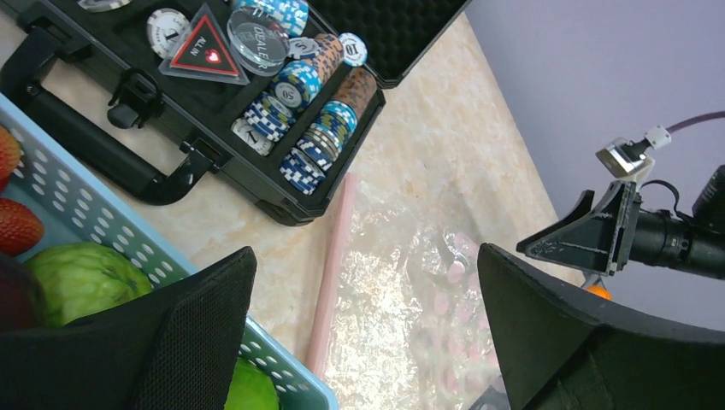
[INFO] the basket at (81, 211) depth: 22.4 centimeters
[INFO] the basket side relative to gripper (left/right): Left
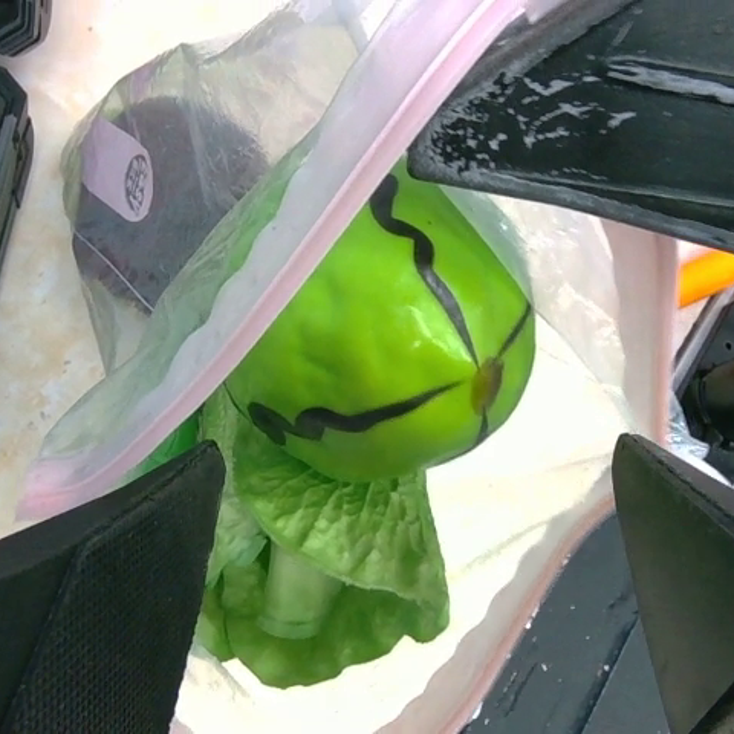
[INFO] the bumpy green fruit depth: 13.2 centimeters
